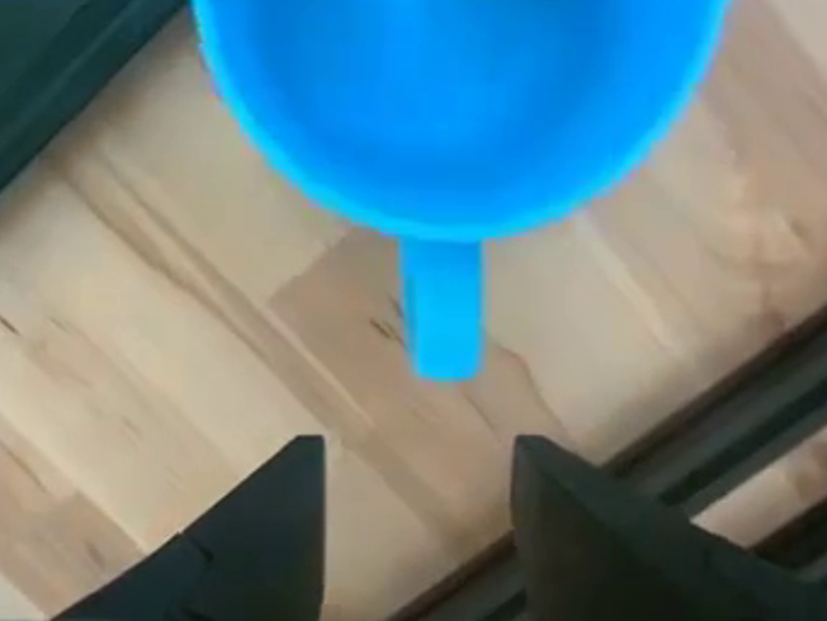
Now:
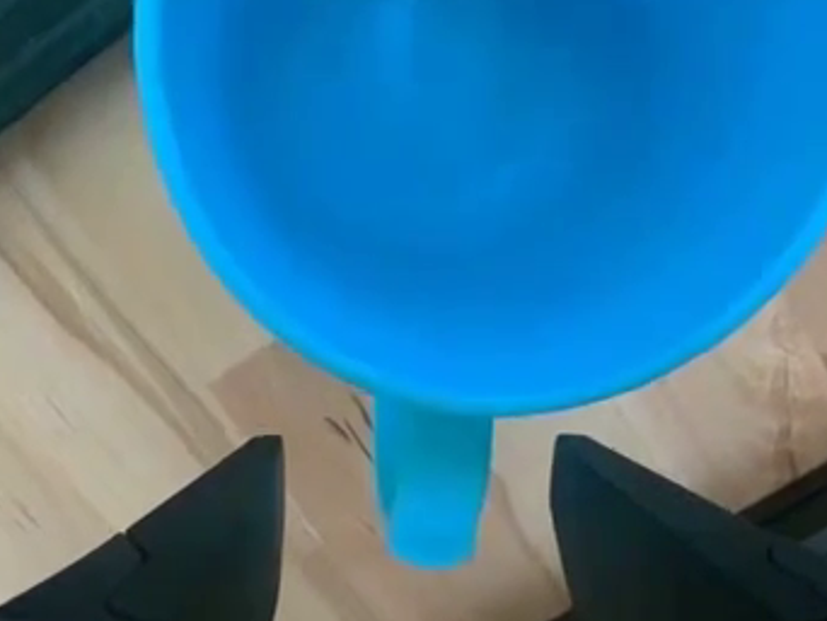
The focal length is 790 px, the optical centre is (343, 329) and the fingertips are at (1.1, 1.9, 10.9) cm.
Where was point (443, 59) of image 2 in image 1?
[433, 4]
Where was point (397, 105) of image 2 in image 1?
[399, 47]
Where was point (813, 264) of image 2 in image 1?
[767, 142]
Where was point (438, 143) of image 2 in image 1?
[436, 74]
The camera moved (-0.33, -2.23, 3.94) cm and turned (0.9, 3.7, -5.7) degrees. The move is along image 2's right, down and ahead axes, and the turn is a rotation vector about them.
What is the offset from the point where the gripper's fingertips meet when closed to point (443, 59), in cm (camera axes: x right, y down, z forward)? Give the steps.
Same point in image 1: (433, 4)
Lens distortion: small
With the camera's turn undone = (433, 4) rotated by (-0.9, -3.7, 5.7) degrees = (412, 28)
Disparity in x = 412 − 443 = -31 px
Pixels from centre = 412 − 343 = 69 px
Depth = (focal length × move right − pixels from centre × move ahead) / disparity = (790 × (-0.33) − 69 × 3.94) / (-31) = (-260.7 − 271.86) / (-31) = -532.56 / (-31) = 17.2 cm
Right of the camera = (x − centre x) × depth / focal length = (443 − 343) × 17.2 / 790 = 2.2 cm
Down from the camera = (y − centre y) × depth / focal length = (59 − 329) × 17.2 / 790 = -5.9 cm
From the fingertips = (right, down, depth) − fingertips = (2.2, -5.9, 17.2) − (1.1, 1.9, 10.9) = (1.1, -7.8, 6.3) cm
Between the fingers? no
